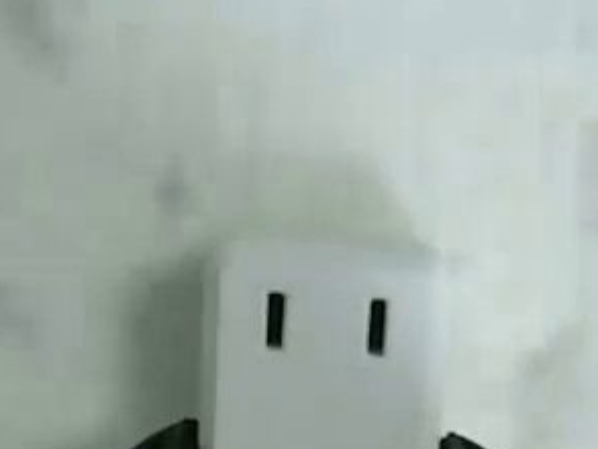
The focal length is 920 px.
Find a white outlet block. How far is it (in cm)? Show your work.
Pixel: (321, 411)
Endpoints: (198, 434), (439, 427)
Apparent size = sqrt((439 - 198)**2 + (434 - 427)**2) = 241 px
Actual size ~ 3.2 cm
Depth = focal length * actual size / apparent size = 920 * 3.2 / 241 = 12.2 cm
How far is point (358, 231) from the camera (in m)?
0.15
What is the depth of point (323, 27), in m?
0.14
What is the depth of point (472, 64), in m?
0.14
